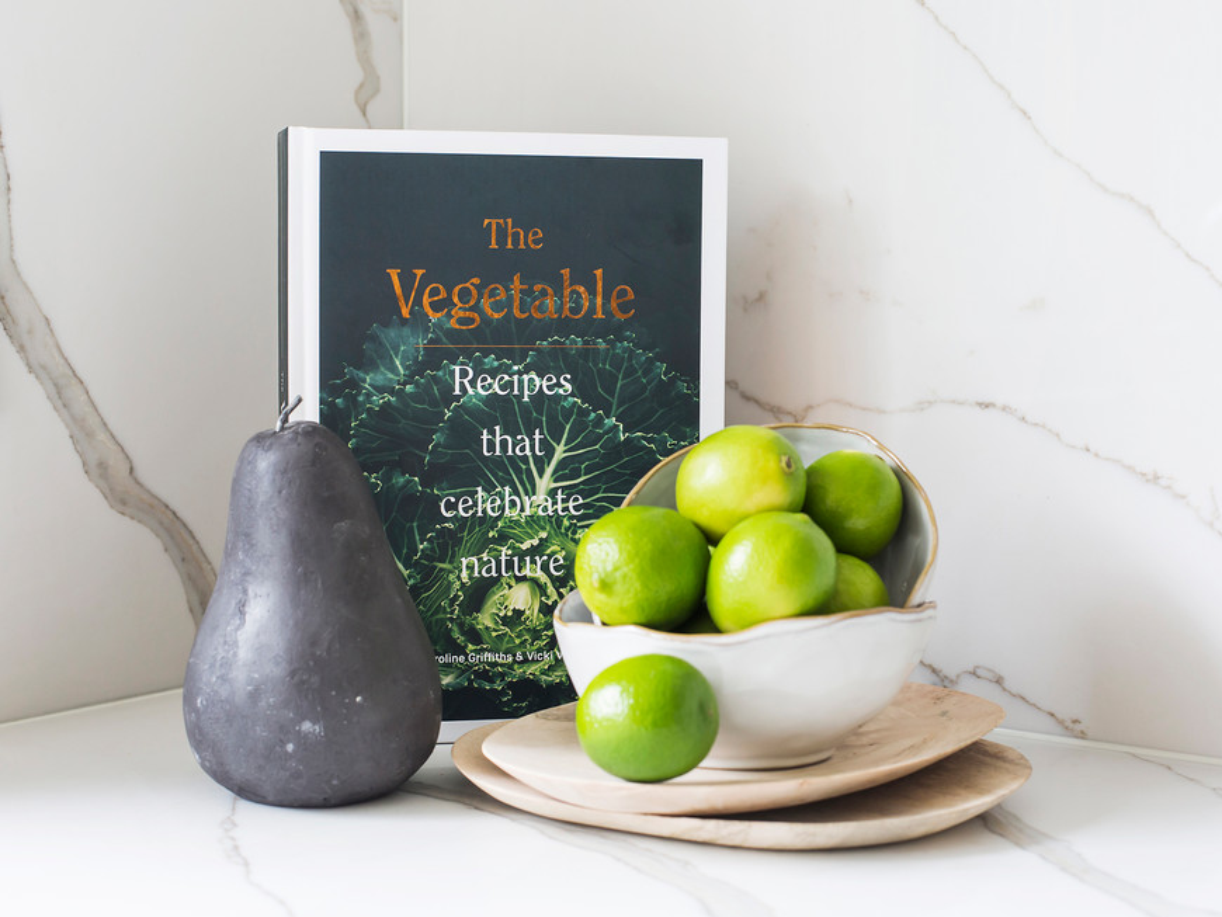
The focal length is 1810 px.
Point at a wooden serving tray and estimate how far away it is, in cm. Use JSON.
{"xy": [795, 823], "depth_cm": 67.9}
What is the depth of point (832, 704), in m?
0.693
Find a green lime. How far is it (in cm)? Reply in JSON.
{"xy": [648, 718], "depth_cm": 66.2}
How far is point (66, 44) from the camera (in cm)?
83.4
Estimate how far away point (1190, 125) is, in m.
0.799
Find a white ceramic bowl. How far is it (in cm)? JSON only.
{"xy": [785, 655], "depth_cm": 68.1}
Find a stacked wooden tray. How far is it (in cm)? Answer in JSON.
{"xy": [770, 805], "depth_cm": 69.1}
